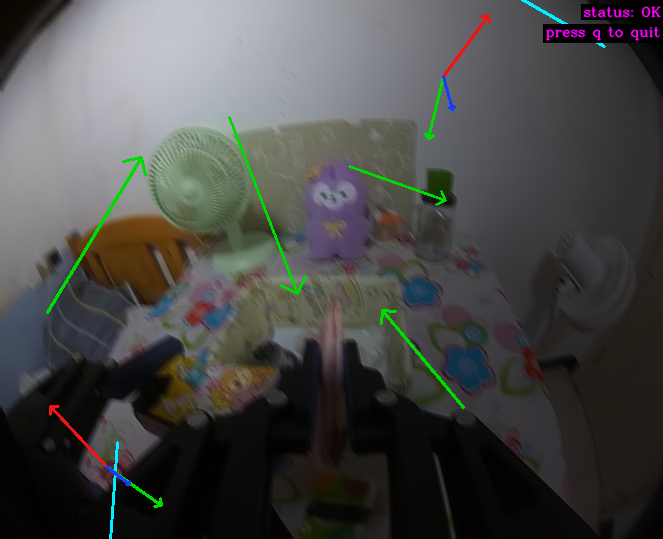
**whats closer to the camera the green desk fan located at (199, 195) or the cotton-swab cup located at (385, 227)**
The green desk fan is in front.

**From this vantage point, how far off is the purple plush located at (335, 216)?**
50.6 centimetres.

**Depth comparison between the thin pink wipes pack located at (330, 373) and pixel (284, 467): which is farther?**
Pixel (284, 467) is the more distant one.

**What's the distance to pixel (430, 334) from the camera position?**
Estimated at 35.7 centimetres.

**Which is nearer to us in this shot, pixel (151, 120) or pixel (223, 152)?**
The nearer one is pixel (223, 152).

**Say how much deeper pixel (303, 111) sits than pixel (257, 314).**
Pixel (303, 111) is farther by 14.8 centimetres.

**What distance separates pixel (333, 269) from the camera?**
Close to 52.1 centimetres.

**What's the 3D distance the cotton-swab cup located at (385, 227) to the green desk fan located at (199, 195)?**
Estimated: 38.7 centimetres.

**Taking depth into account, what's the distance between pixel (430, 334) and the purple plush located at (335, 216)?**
I'd say 29.6 centimetres.

